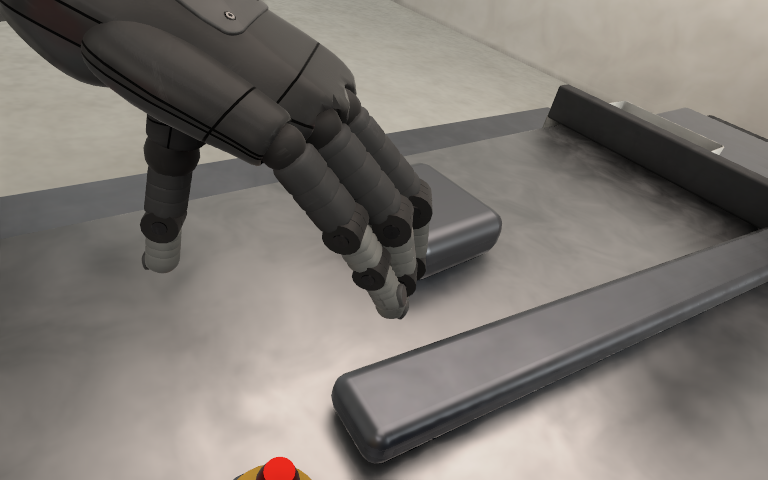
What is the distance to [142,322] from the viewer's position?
0.379m

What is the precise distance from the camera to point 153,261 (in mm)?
208

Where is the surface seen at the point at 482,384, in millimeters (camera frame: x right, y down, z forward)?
(67, 98, 357)

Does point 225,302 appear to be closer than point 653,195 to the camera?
Yes

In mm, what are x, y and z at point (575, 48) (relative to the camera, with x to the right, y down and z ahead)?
(1606, -1606, 4411)

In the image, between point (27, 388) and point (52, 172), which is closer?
point (27, 388)

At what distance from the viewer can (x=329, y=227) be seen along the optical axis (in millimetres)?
148

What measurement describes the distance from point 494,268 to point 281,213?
219 millimetres

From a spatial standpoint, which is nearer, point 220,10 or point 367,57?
point 220,10

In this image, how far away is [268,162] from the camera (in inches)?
5.39

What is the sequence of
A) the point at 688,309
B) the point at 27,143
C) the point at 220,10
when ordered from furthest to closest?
the point at 27,143, the point at 688,309, the point at 220,10

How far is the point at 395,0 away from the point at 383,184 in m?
6.231

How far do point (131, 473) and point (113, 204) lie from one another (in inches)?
18.52

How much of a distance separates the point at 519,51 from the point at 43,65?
3747mm

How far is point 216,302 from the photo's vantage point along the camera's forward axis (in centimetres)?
41.0

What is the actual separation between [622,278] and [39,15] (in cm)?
49.7

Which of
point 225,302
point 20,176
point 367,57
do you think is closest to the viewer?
point 225,302

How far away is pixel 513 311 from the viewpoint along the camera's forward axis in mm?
475

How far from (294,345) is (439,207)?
194 mm

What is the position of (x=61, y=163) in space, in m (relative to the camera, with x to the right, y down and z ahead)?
(-1.265, -0.300, 2.063)

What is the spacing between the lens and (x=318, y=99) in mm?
144

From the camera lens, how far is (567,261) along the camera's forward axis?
56.1 cm

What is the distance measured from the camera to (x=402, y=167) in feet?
0.565
